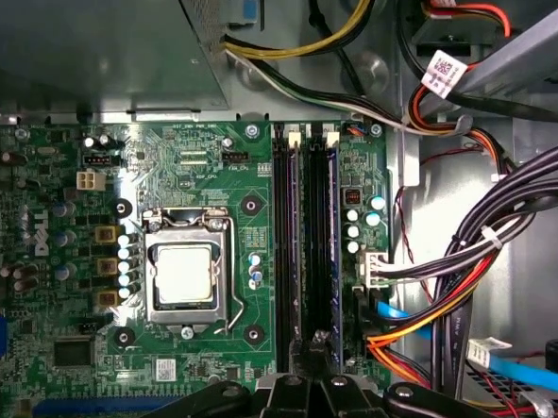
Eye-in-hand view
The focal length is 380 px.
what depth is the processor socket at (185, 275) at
213 mm
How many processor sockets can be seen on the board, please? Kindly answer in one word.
One
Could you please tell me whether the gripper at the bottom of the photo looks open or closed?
The gripper looks closed, with its dark fingers together.
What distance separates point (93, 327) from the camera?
217 mm
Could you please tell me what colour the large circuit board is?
The large circuit board is green.
